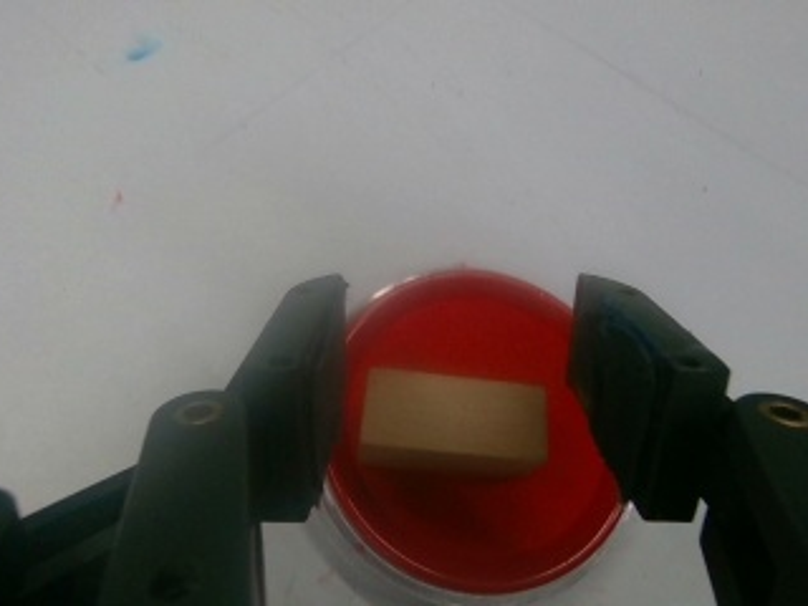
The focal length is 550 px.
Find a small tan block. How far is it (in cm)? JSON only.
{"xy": [455, 420], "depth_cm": 8.7}
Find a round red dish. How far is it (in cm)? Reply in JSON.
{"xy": [463, 531], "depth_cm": 11.6}
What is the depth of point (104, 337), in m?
0.140
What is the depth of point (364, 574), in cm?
12.3
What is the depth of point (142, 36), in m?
0.186
